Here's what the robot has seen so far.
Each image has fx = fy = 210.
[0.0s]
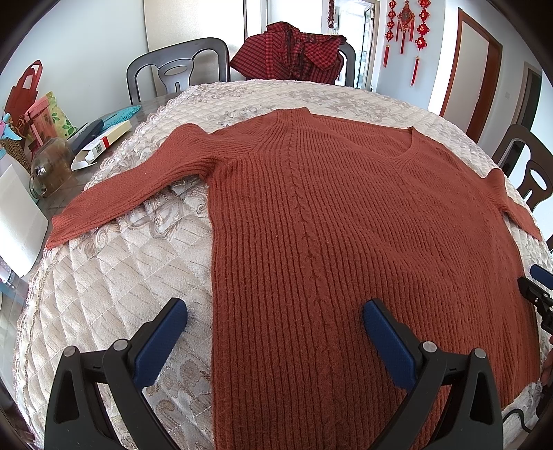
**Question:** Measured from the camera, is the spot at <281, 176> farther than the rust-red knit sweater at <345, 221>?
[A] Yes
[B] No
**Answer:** [A]

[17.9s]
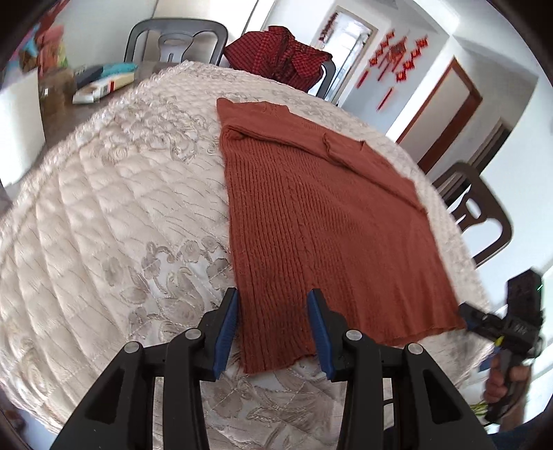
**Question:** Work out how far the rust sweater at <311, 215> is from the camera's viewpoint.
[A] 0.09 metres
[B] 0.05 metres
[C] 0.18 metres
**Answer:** [C]

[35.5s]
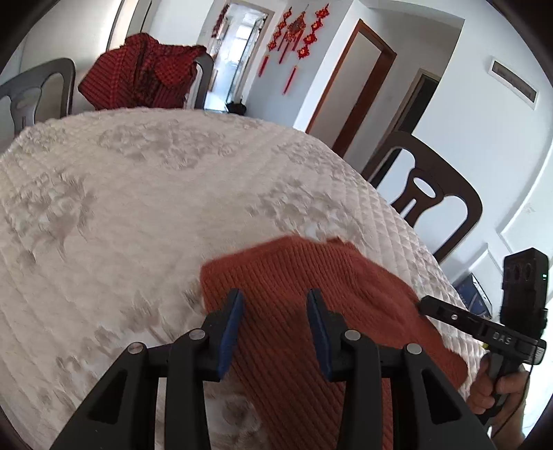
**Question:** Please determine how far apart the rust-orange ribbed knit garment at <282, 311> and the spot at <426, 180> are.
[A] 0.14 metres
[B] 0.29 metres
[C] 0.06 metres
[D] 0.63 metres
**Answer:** [D]

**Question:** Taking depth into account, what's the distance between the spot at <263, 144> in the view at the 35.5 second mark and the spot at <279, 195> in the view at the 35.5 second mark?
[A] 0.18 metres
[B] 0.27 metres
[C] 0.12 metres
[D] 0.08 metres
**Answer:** [A]

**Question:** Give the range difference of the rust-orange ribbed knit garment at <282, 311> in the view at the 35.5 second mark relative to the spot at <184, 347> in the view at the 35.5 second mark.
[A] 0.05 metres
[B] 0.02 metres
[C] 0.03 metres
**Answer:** [A]

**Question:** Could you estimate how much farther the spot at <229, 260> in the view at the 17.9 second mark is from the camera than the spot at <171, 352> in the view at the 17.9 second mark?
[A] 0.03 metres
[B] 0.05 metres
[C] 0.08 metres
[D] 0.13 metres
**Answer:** [C]

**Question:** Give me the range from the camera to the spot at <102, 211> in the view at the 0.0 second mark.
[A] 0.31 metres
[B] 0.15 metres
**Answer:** [B]

